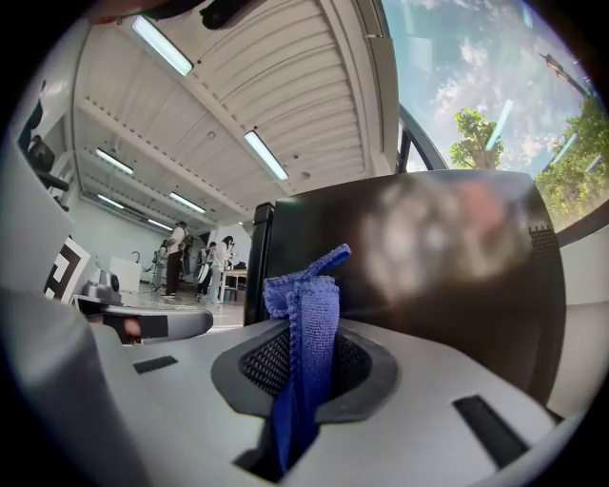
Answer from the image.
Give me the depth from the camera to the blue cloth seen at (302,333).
roughly 0.08 meters
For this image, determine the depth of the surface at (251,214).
roughly 4.83 meters
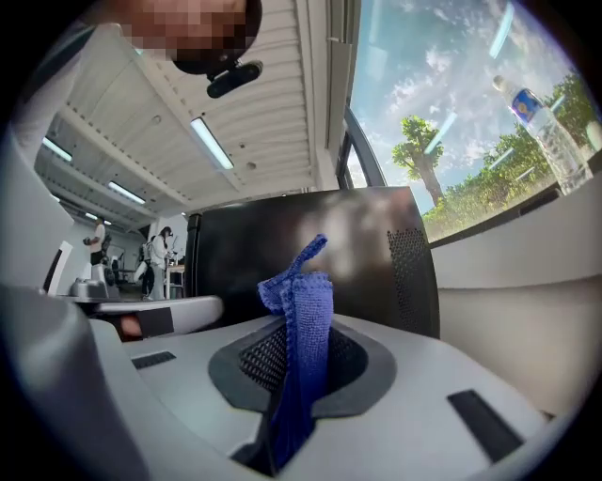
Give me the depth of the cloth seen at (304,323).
roughly 0.08 meters
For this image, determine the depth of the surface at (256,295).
roughly 0.16 meters
